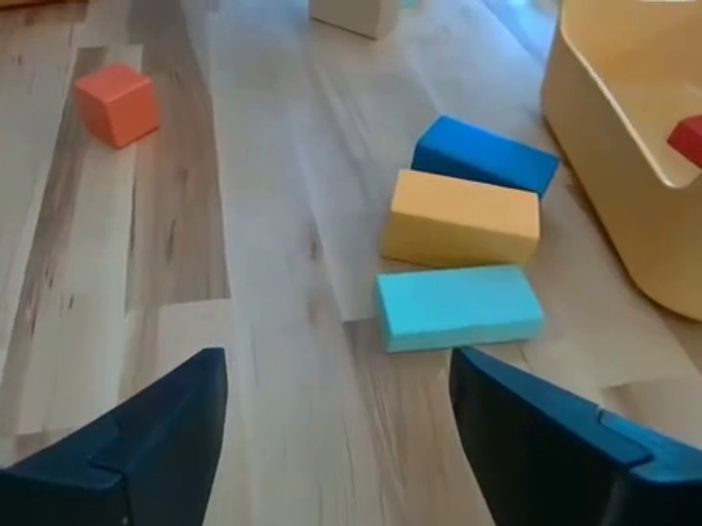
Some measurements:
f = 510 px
Where does the tan block at pixel 464,223 sit, left or right, with respect to the gripper?
right
How far in the gripper's pointing direction does the tan block at pixel 464,223 lie beyond the fingertips? Report lengths in inches. Roughly is fine.
4
whats the distance gripper tips -> the blue block at pixel 464,305
Report lengths in inches. Roughly is fine.
4
